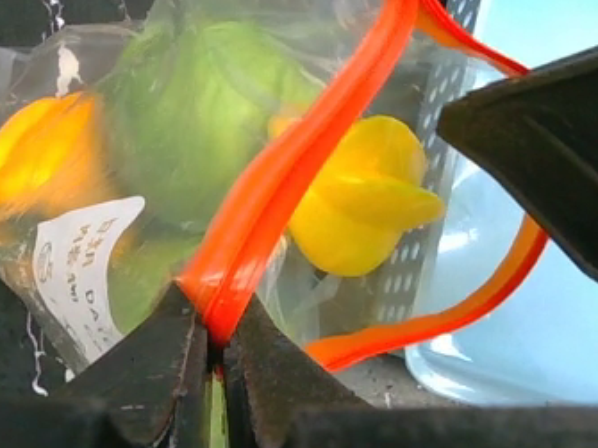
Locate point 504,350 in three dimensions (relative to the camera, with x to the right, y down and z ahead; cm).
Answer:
(10.8, 6.7, 38.8)

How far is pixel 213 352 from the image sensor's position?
11.1cm

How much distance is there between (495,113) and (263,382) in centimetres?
15.5

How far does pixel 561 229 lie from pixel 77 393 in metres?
0.16

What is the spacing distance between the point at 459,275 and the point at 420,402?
0.07 metres

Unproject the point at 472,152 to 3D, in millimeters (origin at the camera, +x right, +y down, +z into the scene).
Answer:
(54, -23, 226)

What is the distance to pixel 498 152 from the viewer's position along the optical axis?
218 mm

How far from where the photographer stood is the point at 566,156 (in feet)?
0.66

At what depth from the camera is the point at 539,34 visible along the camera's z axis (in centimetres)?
41.5

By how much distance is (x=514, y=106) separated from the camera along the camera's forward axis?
0.21 metres

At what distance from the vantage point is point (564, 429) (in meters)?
0.04

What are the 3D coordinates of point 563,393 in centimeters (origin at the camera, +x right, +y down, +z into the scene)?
(14.0, 9.0, 39.2)

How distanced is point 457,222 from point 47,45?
23.9cm

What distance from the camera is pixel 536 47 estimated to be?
414mm

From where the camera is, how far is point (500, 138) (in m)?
0.22

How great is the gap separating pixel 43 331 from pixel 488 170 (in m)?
0.23

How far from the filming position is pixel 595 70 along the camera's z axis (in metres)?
0.19
